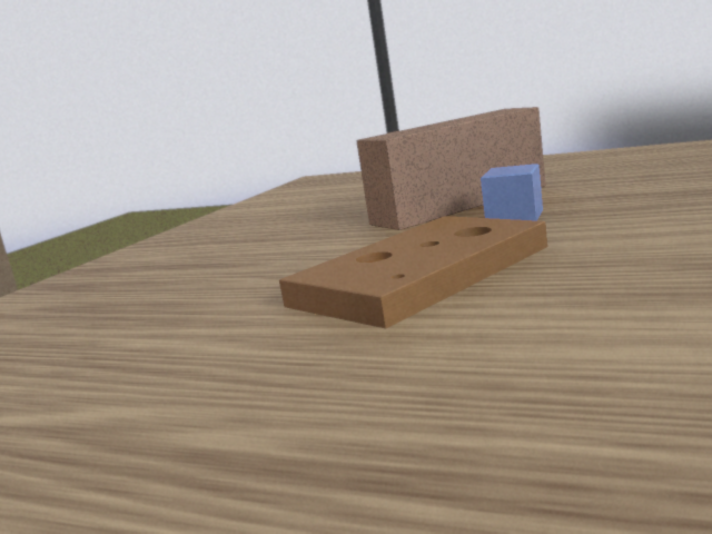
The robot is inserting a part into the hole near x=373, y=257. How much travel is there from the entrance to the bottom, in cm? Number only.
0.4
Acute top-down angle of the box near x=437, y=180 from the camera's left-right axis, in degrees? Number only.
32
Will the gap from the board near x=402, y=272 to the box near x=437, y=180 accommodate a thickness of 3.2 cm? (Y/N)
Y.
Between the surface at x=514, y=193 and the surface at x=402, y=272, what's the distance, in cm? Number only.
14.5
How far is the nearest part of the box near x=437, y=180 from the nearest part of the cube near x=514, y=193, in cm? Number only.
3.3
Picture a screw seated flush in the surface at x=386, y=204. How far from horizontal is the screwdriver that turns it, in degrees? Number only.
0
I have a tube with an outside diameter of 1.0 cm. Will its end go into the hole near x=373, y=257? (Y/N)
Y.
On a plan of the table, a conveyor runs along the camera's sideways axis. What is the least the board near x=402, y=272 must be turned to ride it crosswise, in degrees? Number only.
49
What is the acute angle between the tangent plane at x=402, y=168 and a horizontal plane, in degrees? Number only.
90
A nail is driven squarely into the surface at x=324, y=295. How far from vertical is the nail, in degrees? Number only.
90
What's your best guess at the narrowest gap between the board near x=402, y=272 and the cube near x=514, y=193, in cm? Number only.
3.2
